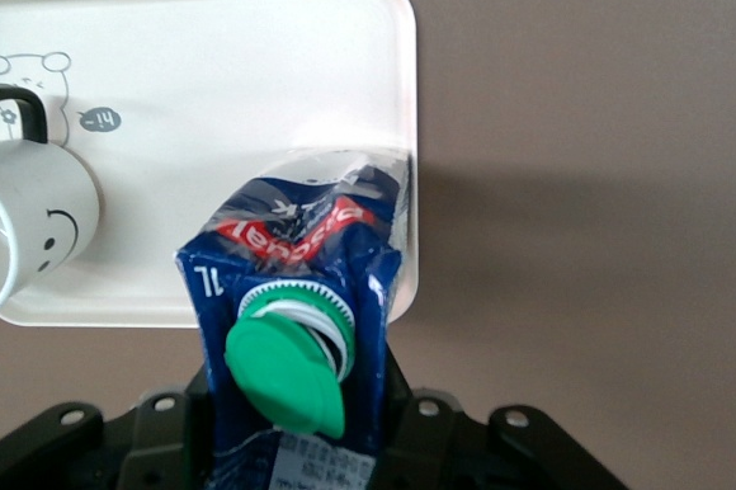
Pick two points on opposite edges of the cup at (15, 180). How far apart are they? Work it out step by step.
Actual size ≈ 11.4 cm
Edges: (15, 86), (15, 291)
Size in pixels = 291 − 86 = 205 px
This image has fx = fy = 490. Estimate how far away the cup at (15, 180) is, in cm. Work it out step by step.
Distance from the camera = focal length × actual size / size in pixels = 490 × 11.4 / 205 = 27.2 cm
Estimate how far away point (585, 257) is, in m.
0.311
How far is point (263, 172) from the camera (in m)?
0.313
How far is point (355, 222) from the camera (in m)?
0.133
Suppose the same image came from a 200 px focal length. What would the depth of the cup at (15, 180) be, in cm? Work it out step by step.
Distance from the camera = focal length × actual size / size in pixels = 200 × 11.4 / 205 = 11.1 cm
